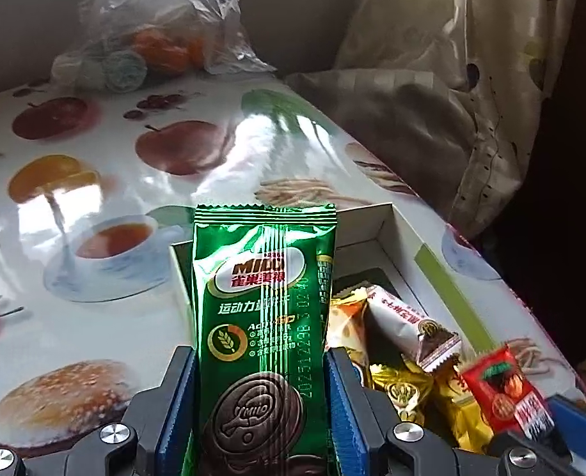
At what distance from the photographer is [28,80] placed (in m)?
0.382

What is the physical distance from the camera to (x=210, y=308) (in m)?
0.122

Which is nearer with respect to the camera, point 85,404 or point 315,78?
point 85,404

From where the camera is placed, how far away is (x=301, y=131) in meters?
0.368

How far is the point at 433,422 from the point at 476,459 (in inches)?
5.10

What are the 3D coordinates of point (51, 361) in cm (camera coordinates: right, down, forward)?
(-13.0, 6.6, 17.7)

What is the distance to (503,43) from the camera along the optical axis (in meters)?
0.489

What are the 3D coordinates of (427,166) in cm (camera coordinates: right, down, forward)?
(21.1, -11.2, 58.4)

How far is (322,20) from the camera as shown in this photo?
2.000ft

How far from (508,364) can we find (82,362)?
20.8cm

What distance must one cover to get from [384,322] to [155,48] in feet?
1.171

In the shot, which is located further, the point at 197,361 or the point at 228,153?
the point at 228,153

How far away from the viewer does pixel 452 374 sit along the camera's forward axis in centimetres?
19.3

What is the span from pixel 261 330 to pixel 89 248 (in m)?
0.170

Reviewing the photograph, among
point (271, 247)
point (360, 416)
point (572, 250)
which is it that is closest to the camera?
point (360, 416)

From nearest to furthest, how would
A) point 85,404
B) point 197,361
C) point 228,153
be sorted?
point 197,361 → point 85,404 → point 228,153

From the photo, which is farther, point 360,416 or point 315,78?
point 315,78

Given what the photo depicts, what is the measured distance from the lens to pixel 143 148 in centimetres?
31.4

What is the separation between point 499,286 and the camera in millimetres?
273

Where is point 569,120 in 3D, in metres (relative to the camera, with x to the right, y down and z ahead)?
(0.521, -0.224, 0.579)

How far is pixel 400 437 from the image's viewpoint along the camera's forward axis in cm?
7.6

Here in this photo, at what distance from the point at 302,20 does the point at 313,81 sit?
4.32 inches

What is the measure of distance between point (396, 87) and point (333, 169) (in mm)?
310
